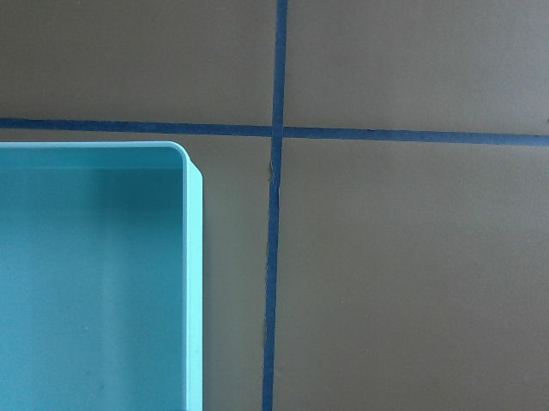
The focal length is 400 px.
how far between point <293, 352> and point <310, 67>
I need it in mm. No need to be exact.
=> 279 mm
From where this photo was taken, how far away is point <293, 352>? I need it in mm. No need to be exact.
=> 386 mm
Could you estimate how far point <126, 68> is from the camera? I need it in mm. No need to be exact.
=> 386 mm
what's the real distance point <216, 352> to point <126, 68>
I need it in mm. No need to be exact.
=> 290 mm
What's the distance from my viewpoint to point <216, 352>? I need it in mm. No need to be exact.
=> 385 mm
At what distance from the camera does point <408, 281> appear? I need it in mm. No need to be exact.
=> 386 mm
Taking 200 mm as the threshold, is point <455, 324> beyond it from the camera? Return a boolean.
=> true
